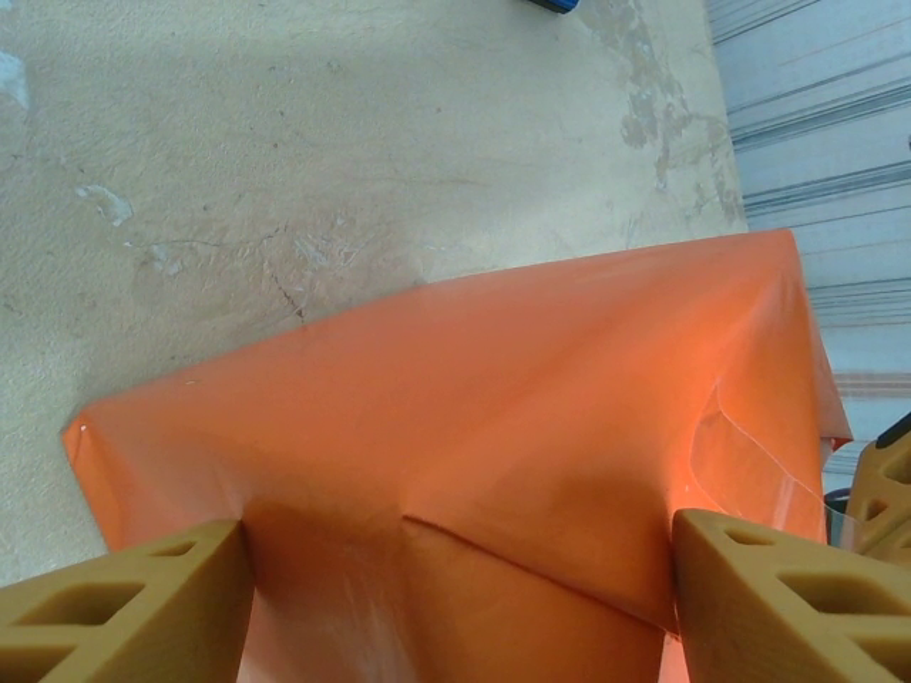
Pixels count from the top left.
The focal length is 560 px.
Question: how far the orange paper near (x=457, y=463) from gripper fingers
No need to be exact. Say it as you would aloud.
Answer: Three centimetres.

